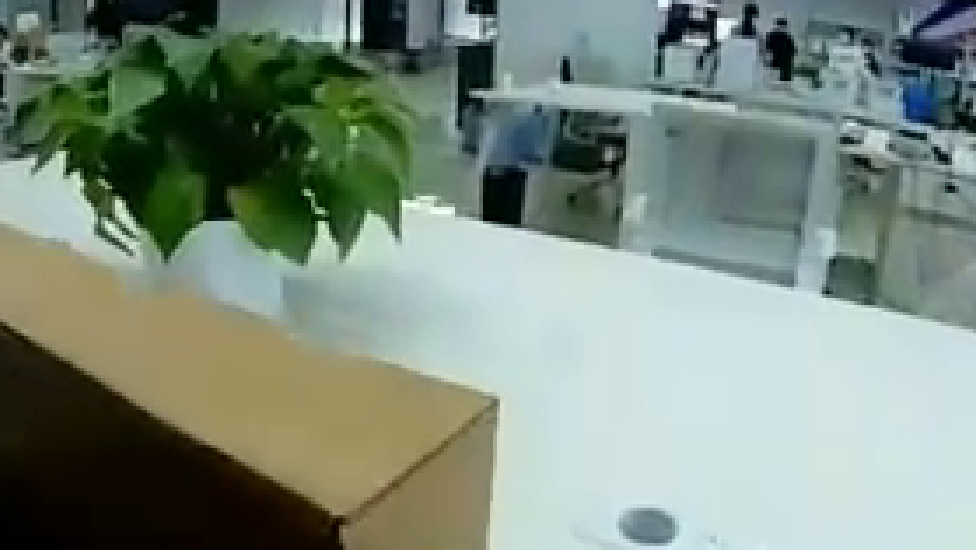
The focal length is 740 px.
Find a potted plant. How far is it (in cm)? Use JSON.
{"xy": [218, 148], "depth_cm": 61.1}
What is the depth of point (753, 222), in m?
1.72
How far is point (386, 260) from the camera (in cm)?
96.2
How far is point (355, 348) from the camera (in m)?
0.70
